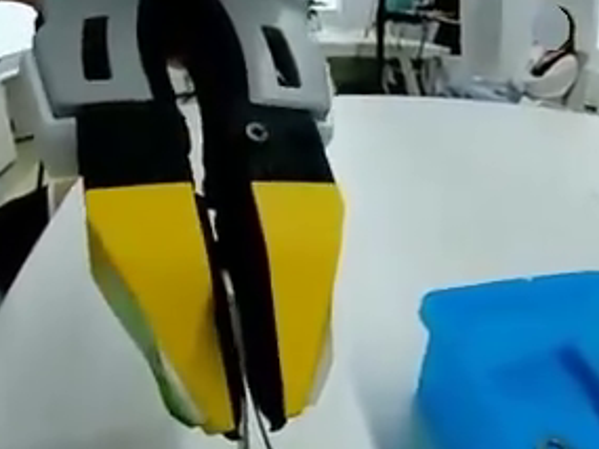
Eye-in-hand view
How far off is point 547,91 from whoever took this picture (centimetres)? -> I'd estimate 198.9 cm.
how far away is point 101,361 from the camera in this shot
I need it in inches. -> The camera is 8.3 in from point 101,361.
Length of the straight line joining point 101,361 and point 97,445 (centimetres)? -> approx 5.6 cm
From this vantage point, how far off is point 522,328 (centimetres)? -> I'd estimate 19.4 cm.
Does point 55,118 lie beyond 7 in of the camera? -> Nope.
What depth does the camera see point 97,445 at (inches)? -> That's 6.4 in.
